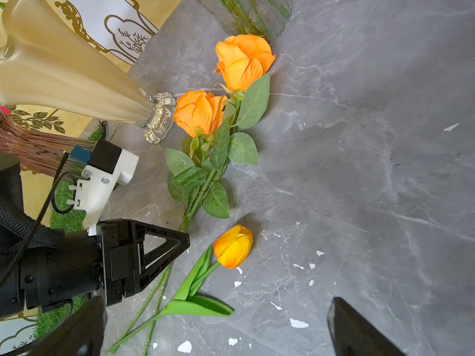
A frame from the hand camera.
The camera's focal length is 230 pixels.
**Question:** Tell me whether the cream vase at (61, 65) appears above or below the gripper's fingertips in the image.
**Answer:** above

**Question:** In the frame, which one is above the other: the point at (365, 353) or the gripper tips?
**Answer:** the gripper tips

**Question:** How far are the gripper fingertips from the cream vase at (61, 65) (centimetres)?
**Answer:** 31.5 cm

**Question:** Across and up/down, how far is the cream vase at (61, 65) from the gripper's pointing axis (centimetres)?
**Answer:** left: 18.7 cm / up: 7.5 cm

